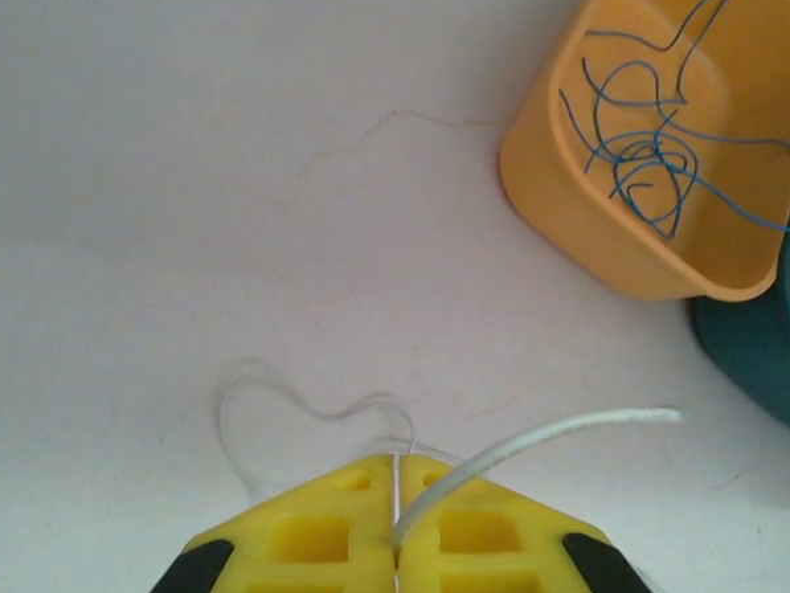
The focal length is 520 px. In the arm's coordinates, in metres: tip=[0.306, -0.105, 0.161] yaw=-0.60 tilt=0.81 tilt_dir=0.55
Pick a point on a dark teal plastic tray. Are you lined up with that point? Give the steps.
Dark teal plastic tray: pixel (757, 339)
Going straight down, the gripper lands at: (266, 455)
Gap right in the image ~ 0.254 m
Gap up in the image ~ 0.056 m
Image right, in the arm's axes = (cos(yaw), sin(yaw)) = (cos(-0.60), sin(-0.60)) = (0.825, -0.565)
Image up, in the arm's axes = (-sin(yaw), cos(yaw)) = (0.565, 0.825)
Move = gap right * image right + gap up * image up = 0.254 * (0.825, -0.565) + 0.056 * (0.565, 0.825) = (0.241, -0.097) m
Target = tip + move = (0.306, -0.105) + (0.241, -0.097) = (0.547, -0.202) m
Length of the move = sqrt(0.241**2 + (-0.097)**2) = 0.260 m
Lined up (within 0.02 m)? 0.260 >= 0.02, so no
